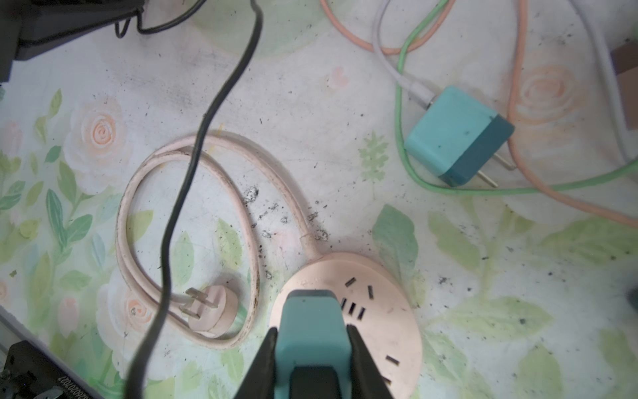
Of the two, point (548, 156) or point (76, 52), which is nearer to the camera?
point (548, 156)

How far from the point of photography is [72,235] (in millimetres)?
244

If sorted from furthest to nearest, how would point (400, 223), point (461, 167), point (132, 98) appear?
1. point (132, 98)
2. point (400, 223)
3. point (461, 167)

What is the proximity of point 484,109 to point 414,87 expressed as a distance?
0.042m

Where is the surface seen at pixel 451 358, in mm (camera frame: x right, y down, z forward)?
(97, 97, 156)

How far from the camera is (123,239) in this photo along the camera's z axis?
0.709ft

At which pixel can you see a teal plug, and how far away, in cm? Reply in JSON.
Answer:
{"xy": [313, 321], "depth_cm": 8.4}

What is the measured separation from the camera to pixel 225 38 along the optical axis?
0.660 ft

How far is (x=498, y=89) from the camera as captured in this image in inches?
5.94

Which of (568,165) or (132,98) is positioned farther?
(132,98)

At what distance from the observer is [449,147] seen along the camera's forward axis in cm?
13.3

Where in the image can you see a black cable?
(193, 155)

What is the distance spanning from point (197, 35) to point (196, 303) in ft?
0.735

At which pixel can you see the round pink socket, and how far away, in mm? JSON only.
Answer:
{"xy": [386, 311], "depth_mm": 140}

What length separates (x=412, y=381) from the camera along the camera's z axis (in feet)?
0.445

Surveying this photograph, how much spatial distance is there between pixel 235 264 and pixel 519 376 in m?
0.218

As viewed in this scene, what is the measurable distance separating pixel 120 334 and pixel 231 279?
0.469 ft

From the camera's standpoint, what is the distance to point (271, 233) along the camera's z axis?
0.189 metres

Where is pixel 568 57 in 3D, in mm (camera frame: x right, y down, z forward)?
(162, -91, 142)

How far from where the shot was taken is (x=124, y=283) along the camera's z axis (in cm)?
22.7
